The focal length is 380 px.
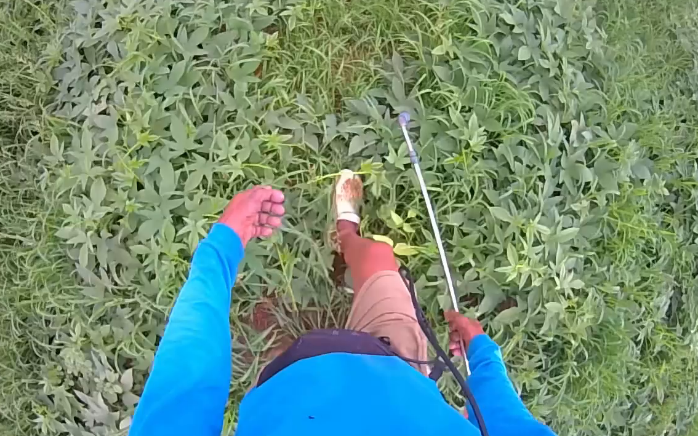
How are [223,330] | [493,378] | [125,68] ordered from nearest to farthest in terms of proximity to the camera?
1. [223,330]
2. [493,378]
3. [125,68]

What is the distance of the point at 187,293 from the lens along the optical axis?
1.520ft

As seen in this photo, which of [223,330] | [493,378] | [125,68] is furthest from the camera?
[125,68]

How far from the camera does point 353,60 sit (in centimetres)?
128.2

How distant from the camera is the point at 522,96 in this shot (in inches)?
41.69

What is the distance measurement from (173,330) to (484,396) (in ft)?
1.50

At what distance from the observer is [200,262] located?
1.641 feet

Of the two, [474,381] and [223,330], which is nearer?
[223,330]

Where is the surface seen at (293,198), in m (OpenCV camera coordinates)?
(-0.171, -0.061, 1.155)

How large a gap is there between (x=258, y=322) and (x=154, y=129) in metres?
0.78

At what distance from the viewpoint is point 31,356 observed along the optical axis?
0.95 metres

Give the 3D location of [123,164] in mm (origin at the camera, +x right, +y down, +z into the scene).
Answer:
(-618, -157, 904)

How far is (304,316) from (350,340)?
2.387ft

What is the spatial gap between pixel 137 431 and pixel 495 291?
1.02m

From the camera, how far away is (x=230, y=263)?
1.764 ft

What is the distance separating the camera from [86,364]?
3.126 feet

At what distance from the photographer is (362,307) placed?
2.442 feet

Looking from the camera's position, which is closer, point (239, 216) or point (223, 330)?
point (223, 330)

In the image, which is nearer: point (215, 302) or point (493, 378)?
point (215, 302)

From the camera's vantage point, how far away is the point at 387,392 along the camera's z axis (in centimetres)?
37.8

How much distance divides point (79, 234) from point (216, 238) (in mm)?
648

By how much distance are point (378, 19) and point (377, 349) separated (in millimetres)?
1177

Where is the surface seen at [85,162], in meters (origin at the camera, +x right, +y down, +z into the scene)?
(-0.735, -0.170, 0.866)
